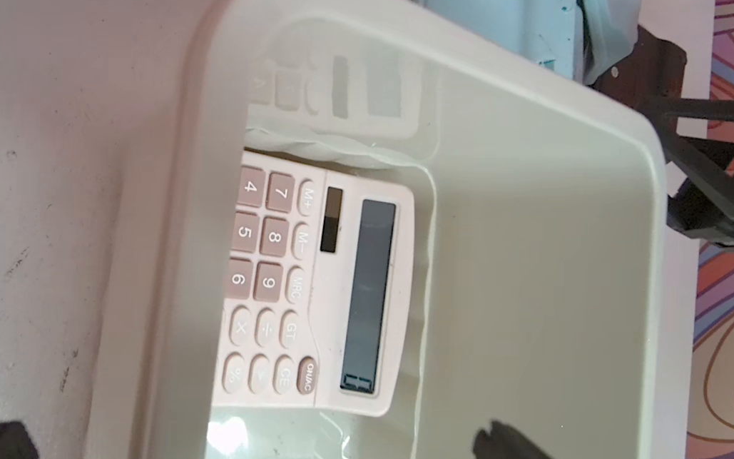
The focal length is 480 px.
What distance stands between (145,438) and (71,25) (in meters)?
0.172

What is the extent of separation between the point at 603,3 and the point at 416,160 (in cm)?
23.1

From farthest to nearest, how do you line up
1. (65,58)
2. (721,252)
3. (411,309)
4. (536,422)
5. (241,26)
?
1. (721,252)
2. (411,309)
3. (536,422)
4. (65,58)
5. (241,26)

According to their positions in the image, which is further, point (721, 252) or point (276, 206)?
point (721, 252)

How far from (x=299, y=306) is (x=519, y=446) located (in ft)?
0.497

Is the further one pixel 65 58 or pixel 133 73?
pixel 133 73

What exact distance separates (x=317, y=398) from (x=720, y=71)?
0.775 meters

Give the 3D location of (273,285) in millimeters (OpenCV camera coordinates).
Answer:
(-45, 24, 226)

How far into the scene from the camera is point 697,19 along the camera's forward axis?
0.679m

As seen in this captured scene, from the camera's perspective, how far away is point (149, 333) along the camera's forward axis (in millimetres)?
104

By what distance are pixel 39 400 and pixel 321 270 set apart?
0.141 metres

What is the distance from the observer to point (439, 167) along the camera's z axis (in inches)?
11.04

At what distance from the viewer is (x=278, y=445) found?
275 mm

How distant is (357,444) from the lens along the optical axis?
31.3 centimetres

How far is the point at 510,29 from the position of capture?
367mm

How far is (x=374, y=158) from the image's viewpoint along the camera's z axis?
26.5 centimetres

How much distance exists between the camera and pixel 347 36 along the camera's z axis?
0.136 metres

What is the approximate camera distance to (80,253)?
19.5 cm

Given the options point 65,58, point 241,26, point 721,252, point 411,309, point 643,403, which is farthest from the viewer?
point 721,252

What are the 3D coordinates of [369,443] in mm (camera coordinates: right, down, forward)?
(-3, 122, 316)

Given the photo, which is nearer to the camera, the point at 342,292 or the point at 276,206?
the point at 276,206

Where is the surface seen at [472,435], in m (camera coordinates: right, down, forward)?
(0.051, 0.102, 0.290)
